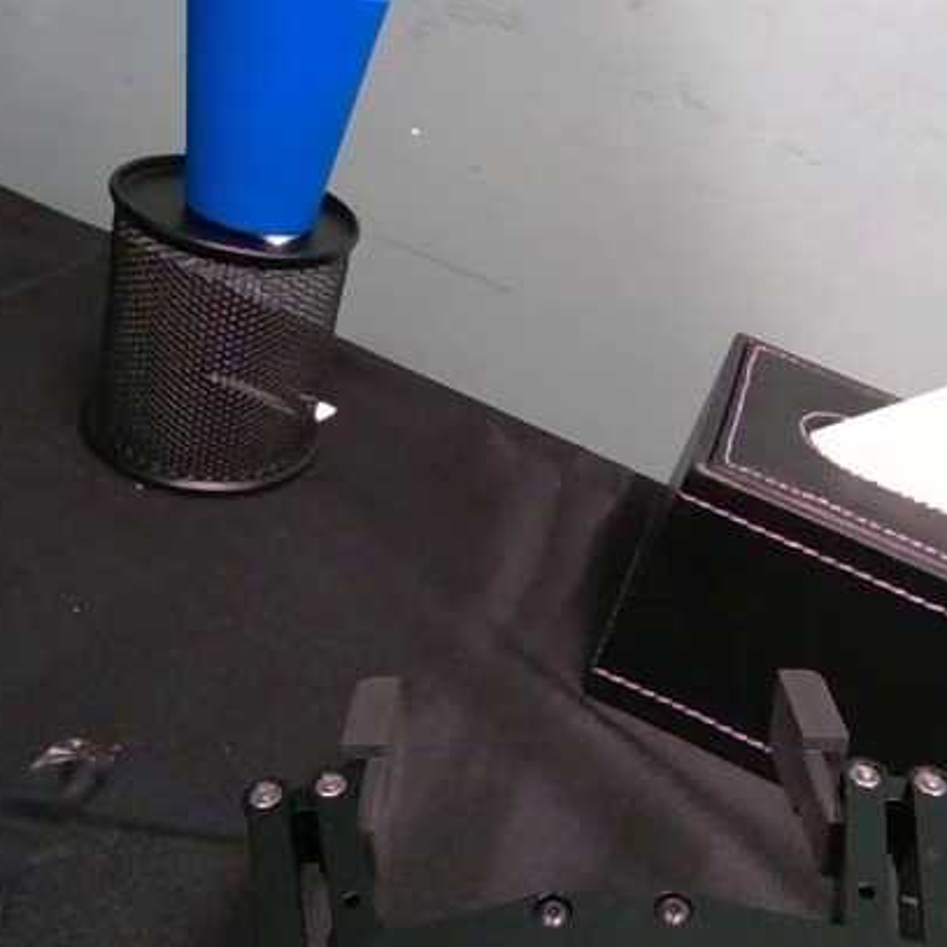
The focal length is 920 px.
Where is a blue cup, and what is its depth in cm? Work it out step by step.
Pixel: (282, 29)
Edge pixels: (188, 68), (346, 121)
Size in pixels = sqrt((346 - 188)**2 + (121 - 68)**2) = 167 px
Physical size ~ 5.0 cm
Distance = focal length * physical size / size in pixels = 920 * 5.0 / 167 = 27.5 cm
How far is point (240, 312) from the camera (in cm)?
29.8
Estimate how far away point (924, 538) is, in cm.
27.2
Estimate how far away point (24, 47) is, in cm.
79.6
